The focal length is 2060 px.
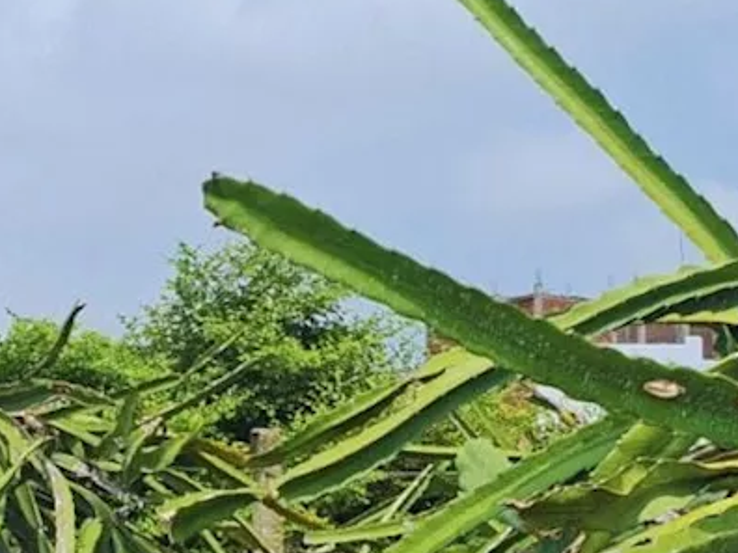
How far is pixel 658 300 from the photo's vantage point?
4.47 feet

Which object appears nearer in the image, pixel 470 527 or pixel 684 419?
pixel 684 419

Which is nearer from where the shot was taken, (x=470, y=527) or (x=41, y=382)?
(x=470, y=527)

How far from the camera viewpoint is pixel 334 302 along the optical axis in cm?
1276

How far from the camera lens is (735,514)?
120 centimetres

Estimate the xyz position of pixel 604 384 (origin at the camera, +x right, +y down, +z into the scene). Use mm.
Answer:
(132, 61, 1148)

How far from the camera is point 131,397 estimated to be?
13.5ft

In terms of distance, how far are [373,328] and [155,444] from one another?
7.68m

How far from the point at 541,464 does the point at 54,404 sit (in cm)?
276

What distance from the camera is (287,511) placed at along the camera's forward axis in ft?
6.60

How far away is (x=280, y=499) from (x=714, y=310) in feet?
1.25

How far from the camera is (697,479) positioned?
1308 millimetres

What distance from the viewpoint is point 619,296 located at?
138 cm

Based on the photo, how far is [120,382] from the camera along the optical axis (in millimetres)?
10700

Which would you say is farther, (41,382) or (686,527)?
(41,382)

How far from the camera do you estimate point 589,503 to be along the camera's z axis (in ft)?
4.23

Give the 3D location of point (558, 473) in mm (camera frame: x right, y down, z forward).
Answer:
(136, 142, 1471)

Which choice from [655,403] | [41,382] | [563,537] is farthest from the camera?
[41,382]

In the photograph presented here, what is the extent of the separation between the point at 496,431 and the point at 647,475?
13.1 feet

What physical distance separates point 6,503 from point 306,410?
8.35m

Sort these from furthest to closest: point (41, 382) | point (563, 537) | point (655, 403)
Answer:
1. point (41, 382)
2. point (563, 537)
3. point (655, 403)

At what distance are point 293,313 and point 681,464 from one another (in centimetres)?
1189

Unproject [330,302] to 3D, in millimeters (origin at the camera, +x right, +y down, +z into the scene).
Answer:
(-238, 168, 13120)
